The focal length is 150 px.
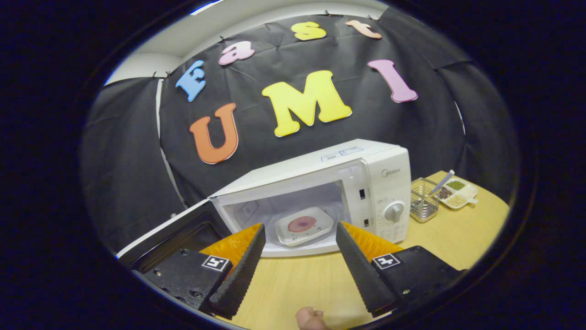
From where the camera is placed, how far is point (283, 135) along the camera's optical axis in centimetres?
62.1

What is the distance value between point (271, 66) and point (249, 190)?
0.691 m

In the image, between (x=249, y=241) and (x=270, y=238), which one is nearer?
(x=249, y=241)

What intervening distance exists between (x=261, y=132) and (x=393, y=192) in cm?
57.2

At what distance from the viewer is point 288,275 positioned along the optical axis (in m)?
0.263

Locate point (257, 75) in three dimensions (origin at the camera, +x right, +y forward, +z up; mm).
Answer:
(-180, 585, 521)

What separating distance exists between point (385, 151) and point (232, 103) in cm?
69.0

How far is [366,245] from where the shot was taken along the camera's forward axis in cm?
8.9

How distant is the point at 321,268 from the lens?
263 mm

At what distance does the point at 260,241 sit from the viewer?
0.118 meters

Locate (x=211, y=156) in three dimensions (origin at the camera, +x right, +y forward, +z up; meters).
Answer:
(-0.419, 0.669, 0.069)

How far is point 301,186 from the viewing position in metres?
0.258

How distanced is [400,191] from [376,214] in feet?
0.211

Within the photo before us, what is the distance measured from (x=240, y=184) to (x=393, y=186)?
32.8cm

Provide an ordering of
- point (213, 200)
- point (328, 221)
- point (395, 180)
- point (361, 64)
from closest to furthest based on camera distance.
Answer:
point (395, 180), point (213, 200), point (328, 221), point (361, 64)

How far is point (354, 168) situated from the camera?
0.233m

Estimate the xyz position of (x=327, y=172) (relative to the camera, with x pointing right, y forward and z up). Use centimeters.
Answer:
(5.7, 24.5, -0.9)

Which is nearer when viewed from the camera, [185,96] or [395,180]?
[395,180]

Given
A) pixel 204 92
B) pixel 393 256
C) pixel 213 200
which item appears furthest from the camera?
pixel 204 92

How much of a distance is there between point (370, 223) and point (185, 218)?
362 millimetres

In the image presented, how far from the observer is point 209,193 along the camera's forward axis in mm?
709

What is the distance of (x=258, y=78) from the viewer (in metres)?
0.588

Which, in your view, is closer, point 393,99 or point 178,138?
point 393,99
